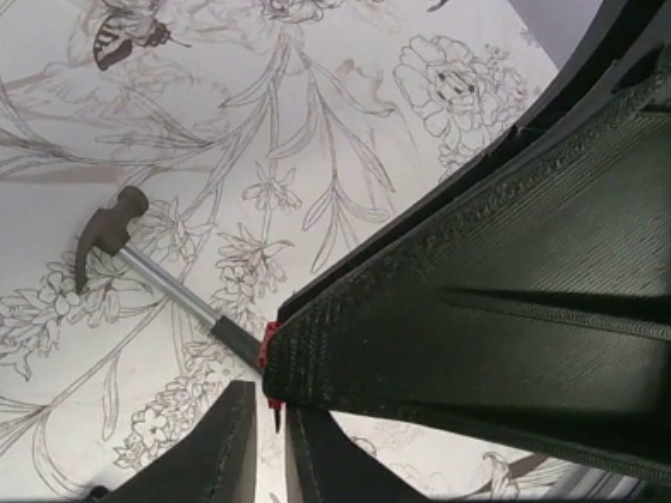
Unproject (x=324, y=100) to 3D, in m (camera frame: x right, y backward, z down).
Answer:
(-0.009, -0.485, -0.106)

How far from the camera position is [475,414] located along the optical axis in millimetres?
119

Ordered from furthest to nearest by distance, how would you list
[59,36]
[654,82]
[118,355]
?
[59,36]
[118,355]
[654,82]

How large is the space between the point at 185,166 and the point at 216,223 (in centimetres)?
4.0

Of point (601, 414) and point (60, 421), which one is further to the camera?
point (60, 421)

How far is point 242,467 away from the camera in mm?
99

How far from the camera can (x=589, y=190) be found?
116mm

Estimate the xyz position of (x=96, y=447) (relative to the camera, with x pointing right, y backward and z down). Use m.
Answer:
(-0.117, -0.314, 0.096)

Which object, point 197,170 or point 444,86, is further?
point 444,86

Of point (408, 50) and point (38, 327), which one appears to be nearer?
point (38, 327)

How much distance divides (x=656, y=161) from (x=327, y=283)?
66 mm

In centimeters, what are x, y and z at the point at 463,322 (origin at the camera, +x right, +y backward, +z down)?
(2.2, -12.0, 1.3)

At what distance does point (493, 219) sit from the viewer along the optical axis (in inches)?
4.63

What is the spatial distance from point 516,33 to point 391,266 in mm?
565

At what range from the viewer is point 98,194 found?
1.217 ft

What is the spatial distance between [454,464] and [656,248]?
32.2 centimetres

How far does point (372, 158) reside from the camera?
48.3 centimetres

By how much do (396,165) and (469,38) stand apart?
0.171 m

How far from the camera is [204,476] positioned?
87 mm

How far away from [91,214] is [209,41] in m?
0.158

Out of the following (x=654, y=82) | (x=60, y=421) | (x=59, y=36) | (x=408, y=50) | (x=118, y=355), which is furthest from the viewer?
(x=408, y=50)

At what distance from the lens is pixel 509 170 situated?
117mm

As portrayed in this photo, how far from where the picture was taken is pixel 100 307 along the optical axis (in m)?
0.344
